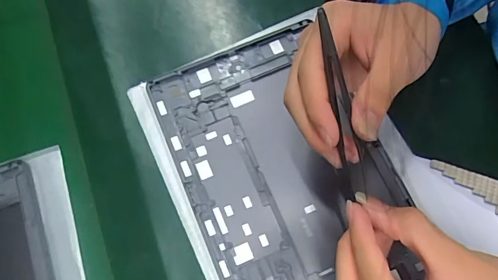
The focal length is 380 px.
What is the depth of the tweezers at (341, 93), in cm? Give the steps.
Edges: (323, 8), (355, 201)
True span across the line of sight ~ 12.1 cm
Span in the image = sqrt((355 - 323)**2 + (201 - 8)**2) = 196 px
Distance = focal length * true span / span in the image = 380 * 12.1 / 196 = 23.5 cm
